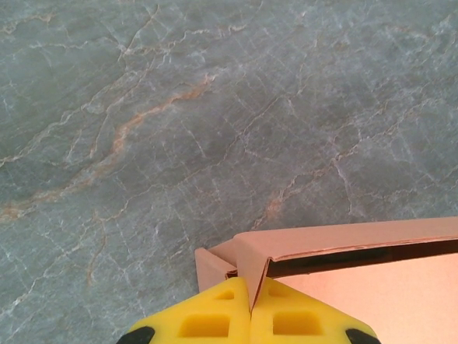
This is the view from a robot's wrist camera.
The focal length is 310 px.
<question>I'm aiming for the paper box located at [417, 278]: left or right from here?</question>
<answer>Right</answer>
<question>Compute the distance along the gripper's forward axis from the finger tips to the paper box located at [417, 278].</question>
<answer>21 mm</answer>
